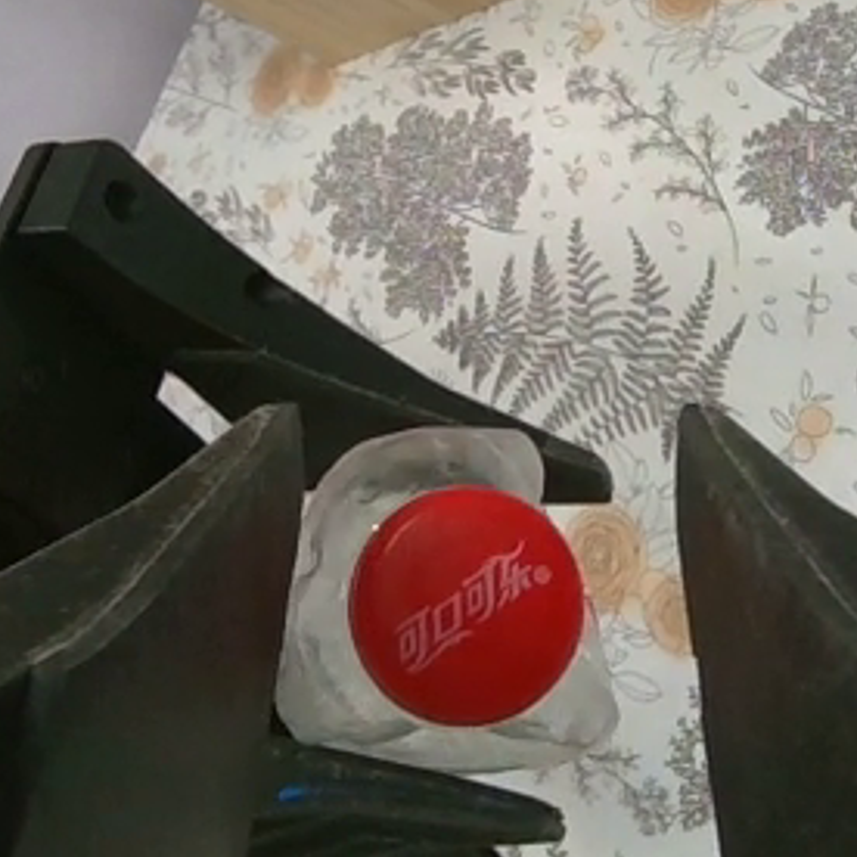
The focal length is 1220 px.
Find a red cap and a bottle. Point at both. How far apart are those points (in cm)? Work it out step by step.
Red cap: at (467, 585), depth: about 15.5 cm
Bottle: at (439, 641), depth: about 15.4 cm
Difference across the image: about 0.8 cm
Depth difference = 15.5 - 15.4 = 0.1 cm
Distance = sqrt(difference across the image^2 + depth difference^2) = sqrt(0.8^2 + 0.1^2) = 0.8 cm
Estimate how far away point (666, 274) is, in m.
0.47
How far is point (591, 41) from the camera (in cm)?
53.3
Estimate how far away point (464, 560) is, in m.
0.15
